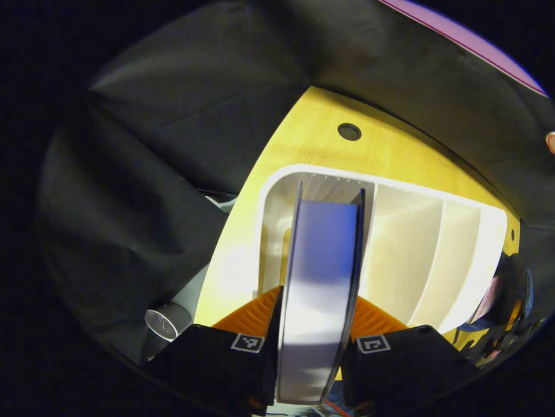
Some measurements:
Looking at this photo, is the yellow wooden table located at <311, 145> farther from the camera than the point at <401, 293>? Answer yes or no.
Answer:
Yes.
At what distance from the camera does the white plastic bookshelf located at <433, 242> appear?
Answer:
Approximately 0.135 m.
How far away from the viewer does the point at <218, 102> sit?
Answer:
Approximately 0.358 m.
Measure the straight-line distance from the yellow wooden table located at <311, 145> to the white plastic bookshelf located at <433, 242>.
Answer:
Approximately 0.312 m.
